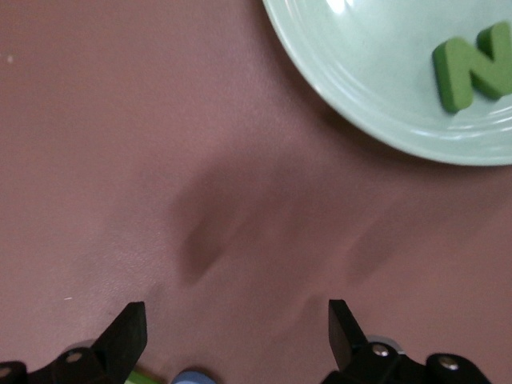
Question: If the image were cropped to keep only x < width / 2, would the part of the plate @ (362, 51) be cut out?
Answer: yes

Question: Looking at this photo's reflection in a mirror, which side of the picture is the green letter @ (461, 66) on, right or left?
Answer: left

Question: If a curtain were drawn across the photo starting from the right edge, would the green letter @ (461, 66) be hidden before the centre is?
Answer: yes

